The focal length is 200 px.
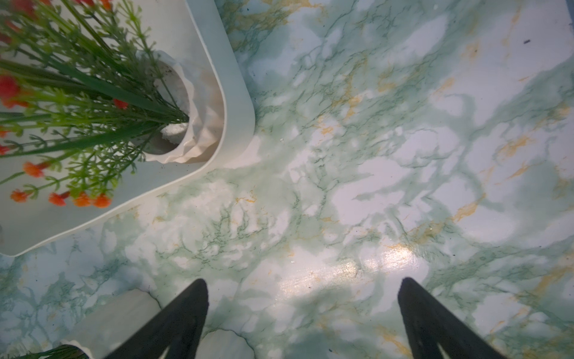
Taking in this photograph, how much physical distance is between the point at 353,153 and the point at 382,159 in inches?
1.20

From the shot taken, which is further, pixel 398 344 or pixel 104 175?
pixel 398 344

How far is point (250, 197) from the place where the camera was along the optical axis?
0.807 ft

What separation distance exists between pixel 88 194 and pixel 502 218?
33.9 cm

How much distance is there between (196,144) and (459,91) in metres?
0.248

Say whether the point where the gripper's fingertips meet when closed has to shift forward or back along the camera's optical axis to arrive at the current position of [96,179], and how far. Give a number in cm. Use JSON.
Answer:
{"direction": "forward", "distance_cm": 2.4}

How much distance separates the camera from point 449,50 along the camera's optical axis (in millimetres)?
191

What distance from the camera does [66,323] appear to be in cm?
33.3

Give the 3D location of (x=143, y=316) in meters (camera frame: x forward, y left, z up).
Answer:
(0.274, 0.209, -0.178)

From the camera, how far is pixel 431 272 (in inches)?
8.57

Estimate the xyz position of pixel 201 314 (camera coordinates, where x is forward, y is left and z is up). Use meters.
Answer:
(0.097, 0.046, -0.062)

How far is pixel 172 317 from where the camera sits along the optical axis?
3.04 inches

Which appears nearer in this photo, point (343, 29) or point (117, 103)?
point (117, 103)

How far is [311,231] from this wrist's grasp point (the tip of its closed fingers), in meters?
0.143

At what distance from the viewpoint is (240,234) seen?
255mm

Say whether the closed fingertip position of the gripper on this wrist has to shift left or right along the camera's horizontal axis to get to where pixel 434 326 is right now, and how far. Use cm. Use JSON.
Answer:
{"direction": "right", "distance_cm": 4.5}

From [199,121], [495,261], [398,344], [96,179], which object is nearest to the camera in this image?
[96,179]

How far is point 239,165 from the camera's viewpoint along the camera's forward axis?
24.4 cm

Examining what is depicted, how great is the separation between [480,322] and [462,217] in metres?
0.110

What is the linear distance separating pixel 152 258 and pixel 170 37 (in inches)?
10.72

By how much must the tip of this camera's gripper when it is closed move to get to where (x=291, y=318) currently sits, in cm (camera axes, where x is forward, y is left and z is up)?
(16.1, 0.6, -11.8)

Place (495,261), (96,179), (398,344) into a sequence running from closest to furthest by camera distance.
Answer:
(96,179), (495,261), (398,344)

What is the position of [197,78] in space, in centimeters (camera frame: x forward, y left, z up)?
(16.2, 7.9, 7.4)

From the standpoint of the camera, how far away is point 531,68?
0.181 m

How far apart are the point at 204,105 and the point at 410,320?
0.183 m

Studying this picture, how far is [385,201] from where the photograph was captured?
218 millimetres

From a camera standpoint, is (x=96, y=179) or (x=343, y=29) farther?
(x=343, y=29)
